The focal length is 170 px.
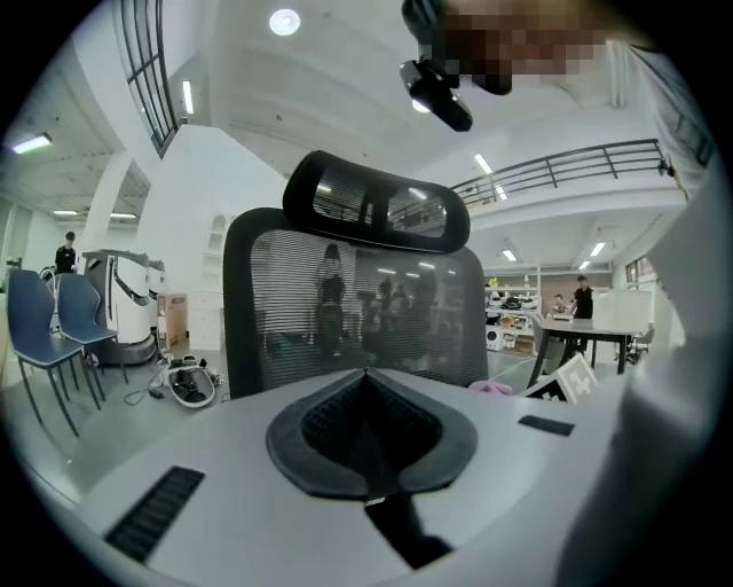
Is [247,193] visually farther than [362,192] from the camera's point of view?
Yes

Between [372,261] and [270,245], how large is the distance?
0.178 metres

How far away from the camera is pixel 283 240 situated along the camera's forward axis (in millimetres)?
265

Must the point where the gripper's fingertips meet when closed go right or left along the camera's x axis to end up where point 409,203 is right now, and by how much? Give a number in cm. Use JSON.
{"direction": "right", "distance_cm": 8.3}

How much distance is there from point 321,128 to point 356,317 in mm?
6673

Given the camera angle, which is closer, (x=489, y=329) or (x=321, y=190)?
(x=321, y=190)

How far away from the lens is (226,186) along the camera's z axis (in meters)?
2.037

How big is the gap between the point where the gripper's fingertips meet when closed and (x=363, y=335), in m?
0.181

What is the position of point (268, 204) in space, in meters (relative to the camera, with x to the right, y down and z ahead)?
(-1.558, -1.345, 2.449)

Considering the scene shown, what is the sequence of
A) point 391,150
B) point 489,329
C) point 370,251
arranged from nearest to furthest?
point 370,251
point 489,329
point 391,150

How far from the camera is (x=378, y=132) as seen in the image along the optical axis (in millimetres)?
4424

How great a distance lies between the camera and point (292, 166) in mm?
5858

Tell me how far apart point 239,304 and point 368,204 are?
0.885 ft

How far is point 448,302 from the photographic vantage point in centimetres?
33.7

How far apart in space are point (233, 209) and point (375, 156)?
213.89 inches

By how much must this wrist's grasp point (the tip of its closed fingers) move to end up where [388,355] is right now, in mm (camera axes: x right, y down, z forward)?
(36, 69, 182)

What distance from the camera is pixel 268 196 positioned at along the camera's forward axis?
2.446 metres

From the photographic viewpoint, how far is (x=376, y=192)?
0.305 metres

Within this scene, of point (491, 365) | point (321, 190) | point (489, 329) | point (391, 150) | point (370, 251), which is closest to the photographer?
point (321, 190)

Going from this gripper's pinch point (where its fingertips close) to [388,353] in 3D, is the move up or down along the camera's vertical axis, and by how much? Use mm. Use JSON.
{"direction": "down", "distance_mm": 65}

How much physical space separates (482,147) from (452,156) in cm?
95.9

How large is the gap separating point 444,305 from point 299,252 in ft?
0.969

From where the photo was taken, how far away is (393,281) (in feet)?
1.052

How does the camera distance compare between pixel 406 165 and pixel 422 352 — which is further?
pixel 406 165

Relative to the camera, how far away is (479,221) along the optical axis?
118.81 inches

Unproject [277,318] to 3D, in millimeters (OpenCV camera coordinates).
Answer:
(-129, 47, 240)

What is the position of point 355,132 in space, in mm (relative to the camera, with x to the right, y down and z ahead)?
(-275, -5017, 4475)
